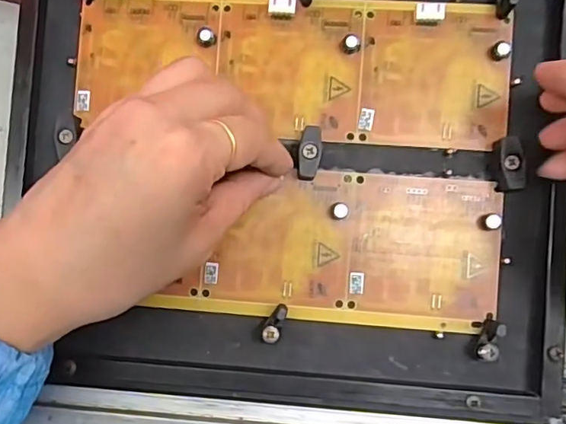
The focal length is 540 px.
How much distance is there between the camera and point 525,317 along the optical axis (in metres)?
0.27

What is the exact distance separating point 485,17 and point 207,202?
16.5cm

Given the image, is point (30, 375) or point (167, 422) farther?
point (167, 422)

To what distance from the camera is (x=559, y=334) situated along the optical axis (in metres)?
0.26

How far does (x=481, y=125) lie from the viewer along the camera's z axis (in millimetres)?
276

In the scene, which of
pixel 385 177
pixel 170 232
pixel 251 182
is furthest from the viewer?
pixel 385 177

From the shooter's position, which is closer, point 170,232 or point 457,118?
point 170,232

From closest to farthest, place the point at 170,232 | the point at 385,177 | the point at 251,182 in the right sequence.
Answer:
the point at 170,232, the point at 251,182, the point at 385,177

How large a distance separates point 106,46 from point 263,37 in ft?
0.26

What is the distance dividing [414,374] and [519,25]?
0.592 ft

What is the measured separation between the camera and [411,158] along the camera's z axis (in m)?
0.28

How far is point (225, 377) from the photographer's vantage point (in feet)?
0.83

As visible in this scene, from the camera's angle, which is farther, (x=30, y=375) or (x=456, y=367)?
(x=456, y=367)

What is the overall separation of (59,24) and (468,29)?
204 millimetres

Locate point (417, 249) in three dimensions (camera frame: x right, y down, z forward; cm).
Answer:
(6.4, 1.9, 27.1)

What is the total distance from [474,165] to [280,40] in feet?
0.37

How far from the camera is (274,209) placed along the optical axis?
269mm

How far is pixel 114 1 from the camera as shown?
273mm

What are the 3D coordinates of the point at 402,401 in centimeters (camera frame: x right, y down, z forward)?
(5.5, 8.9, 25.6)

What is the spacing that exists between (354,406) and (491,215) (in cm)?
11.1

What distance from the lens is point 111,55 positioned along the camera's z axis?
0.890ft

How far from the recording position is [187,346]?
0.26 metres

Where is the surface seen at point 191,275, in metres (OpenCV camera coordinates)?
(-0.046, 0.032, 0.266)
